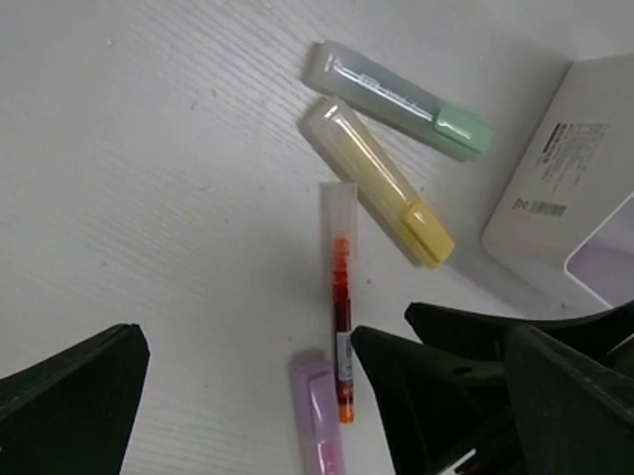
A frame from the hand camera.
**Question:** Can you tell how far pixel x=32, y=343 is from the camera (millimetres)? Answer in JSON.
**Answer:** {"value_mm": 272}

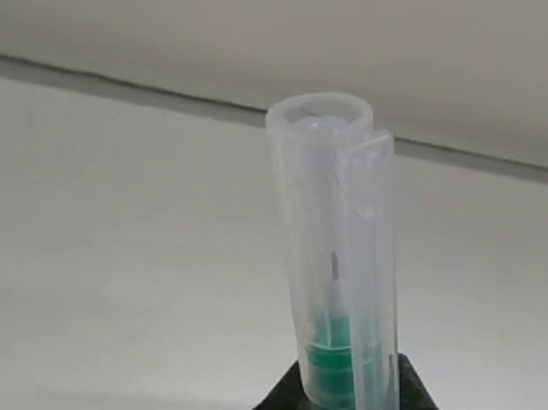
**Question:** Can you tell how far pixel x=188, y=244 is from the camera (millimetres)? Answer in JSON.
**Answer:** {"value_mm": 420}

